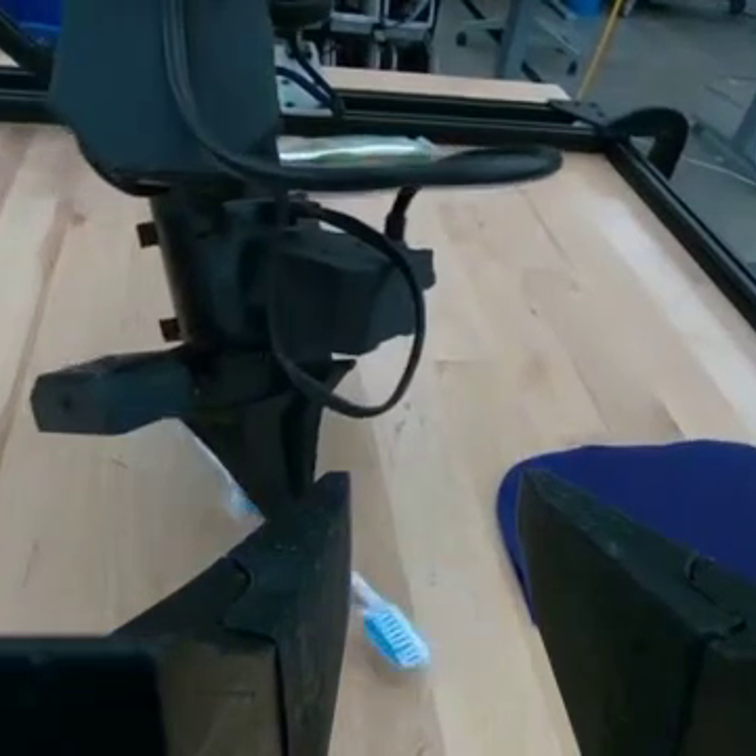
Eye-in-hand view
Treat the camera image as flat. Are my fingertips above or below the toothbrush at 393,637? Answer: Above
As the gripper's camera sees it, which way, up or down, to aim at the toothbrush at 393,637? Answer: Down
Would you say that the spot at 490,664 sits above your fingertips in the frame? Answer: No
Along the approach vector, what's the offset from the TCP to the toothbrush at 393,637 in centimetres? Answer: 13.0 cm
